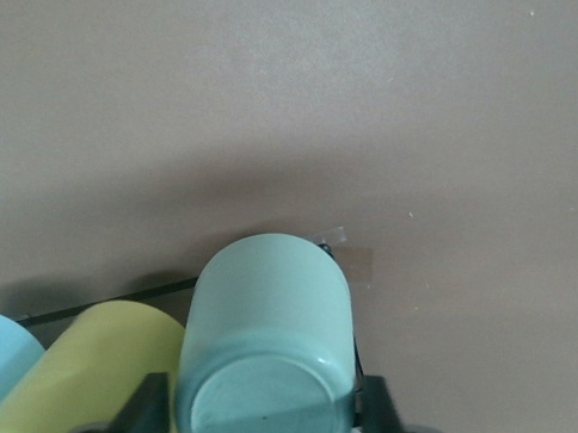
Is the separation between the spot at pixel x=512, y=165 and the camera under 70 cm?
Yes
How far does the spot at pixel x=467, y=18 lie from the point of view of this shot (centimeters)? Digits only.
26.7
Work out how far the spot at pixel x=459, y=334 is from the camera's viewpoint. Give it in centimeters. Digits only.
31.3
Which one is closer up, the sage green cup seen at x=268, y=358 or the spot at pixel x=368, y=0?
sage green cup seen at x=268, y=358
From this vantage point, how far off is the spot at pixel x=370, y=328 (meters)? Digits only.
0.310
